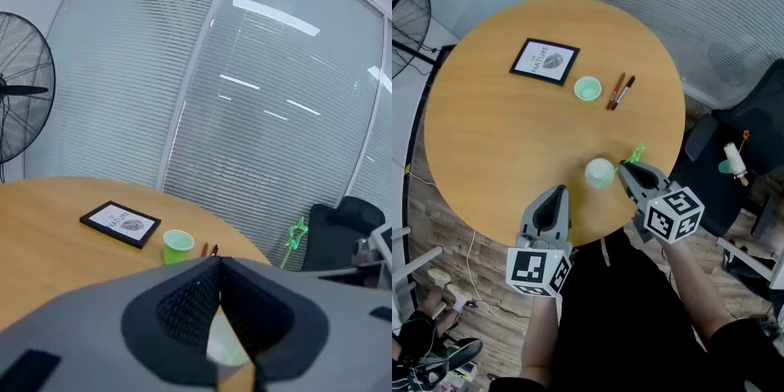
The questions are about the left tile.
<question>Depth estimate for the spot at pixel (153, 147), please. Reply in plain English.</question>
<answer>34.1 inches.</answer>
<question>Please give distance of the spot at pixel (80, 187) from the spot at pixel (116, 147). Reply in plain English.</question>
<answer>approx 13.9 inches</answer>
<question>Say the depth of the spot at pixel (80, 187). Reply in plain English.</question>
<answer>24.3 inches.</answer>
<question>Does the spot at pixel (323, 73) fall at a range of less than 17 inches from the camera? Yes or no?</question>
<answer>No.</answer>
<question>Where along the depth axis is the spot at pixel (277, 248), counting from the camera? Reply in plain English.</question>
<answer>About 39.4 inches from the camera.</answer>
